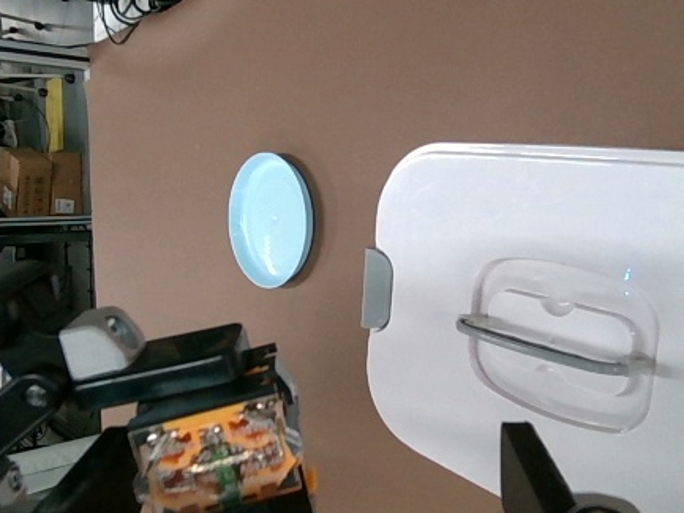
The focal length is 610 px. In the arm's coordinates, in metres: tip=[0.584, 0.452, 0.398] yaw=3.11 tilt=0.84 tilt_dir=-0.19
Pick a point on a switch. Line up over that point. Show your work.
Switch: pixel (218, 458)
Spot straight below the gripper: (320, 434)
Offset right in the picture ≈ -0.002 m
Offset up in the picture ≈ 0.001 m
Picture right, in the arm's axes = (cos(yaw), sin(yaw)) = (cos(3.11), sin(3.11)) = (-1.000, 0.032)
Picture up, in the arm's axes = (-sin(yaw), cos(yaw)) = (-0.032, -1.000)
Move = offset right × picture right + offset up × picture up = -0.002 × (-1.000, 0.032) + 0.001 × (-0.032, -1.000) = (0.002, -0.001) m
Target = tip + move = (0.584, 0.452) + (0.002, -0.001) = (0.586, 0.451) m
Distance to move = √(0.002² + (-0.001)²) = 0.002 m
Already lined up (within 0.02 m)? 0.002 < 0.02, so yes
